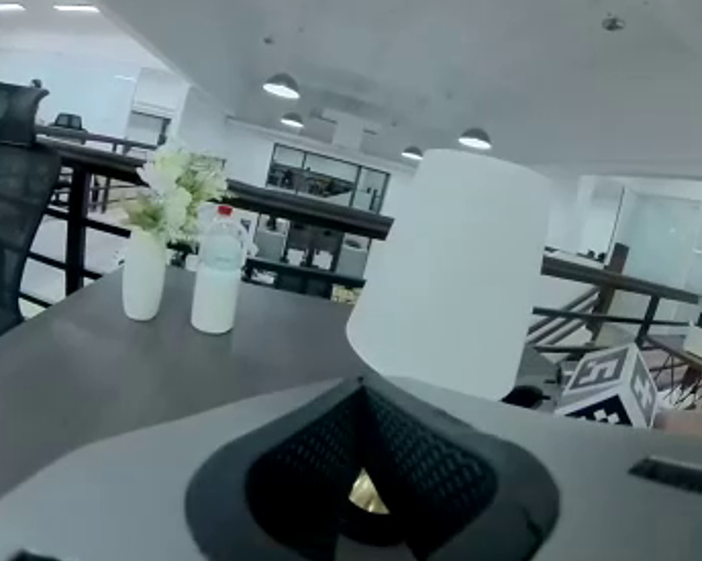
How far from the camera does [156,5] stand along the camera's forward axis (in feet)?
6.628

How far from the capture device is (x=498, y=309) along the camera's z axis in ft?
0.715

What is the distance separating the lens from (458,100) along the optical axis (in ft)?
14.740

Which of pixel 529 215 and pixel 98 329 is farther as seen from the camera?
pixel 98 329

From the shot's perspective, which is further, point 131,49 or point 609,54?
point 131,49

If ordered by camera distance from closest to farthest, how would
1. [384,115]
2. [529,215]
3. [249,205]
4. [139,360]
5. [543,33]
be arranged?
1. [529,215]
2. [139,360]
3. [249,205]
4. [543,33]
5. [384,115]

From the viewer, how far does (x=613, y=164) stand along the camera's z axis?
2902 mm

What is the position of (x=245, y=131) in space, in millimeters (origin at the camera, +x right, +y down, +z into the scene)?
(-2409, -3273, 6183)

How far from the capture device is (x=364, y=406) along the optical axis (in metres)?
0.111

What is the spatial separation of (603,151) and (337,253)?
22.062ft

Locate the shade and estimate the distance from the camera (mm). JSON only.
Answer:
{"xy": [456, 272], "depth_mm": 216}

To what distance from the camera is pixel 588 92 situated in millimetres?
2917

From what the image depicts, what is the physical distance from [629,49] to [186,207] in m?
4.374

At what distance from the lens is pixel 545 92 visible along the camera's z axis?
11.336 ft

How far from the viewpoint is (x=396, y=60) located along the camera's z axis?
377.3cm

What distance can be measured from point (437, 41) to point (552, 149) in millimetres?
2361

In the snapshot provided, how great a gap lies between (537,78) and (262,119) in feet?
18.090

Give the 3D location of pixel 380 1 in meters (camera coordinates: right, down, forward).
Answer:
(0.315, -3.143, 2.594)
